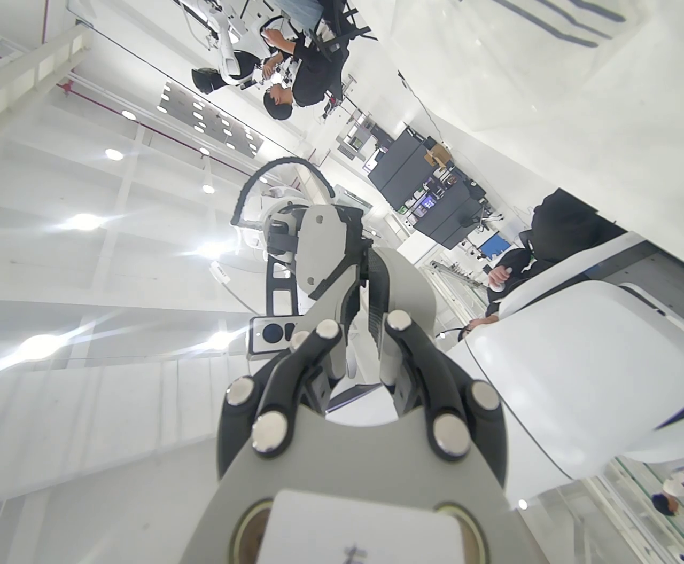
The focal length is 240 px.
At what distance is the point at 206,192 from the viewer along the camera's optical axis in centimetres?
542.7

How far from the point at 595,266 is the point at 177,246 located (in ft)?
18.218

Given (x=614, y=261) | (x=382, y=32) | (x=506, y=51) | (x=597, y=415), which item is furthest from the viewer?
(x=614, y=261)

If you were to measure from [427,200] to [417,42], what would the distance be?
15.294 ft

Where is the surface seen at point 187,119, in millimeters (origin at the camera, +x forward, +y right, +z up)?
(5809, -4270, 3519)

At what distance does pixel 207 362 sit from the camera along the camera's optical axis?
13.452ft

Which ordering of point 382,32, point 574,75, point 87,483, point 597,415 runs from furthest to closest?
point 87,483 → point 382,32 → point 597,415 → point 574,75

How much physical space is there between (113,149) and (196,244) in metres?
2.431

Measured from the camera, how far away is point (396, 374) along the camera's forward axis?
8.8 cm

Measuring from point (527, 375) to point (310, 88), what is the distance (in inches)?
95.71

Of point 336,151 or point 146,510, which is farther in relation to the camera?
point 336,151

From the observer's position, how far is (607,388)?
27.0 cm

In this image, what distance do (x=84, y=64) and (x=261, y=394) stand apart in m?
8.116

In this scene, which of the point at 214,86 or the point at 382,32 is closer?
the point at 382,32

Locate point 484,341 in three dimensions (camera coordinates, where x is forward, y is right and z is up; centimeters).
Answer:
(38.0, 19.5, -12.5)

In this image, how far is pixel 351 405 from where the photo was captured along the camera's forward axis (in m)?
0.432

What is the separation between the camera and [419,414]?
2.52 inches

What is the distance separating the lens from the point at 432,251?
20.785ft

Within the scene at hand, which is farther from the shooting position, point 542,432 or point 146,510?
point 146,510

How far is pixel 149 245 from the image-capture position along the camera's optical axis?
13.814 feet

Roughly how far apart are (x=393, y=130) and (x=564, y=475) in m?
5.164

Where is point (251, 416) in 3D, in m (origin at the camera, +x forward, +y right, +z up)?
(0.065, -0.030, -0.042)

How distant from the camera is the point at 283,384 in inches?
2.67
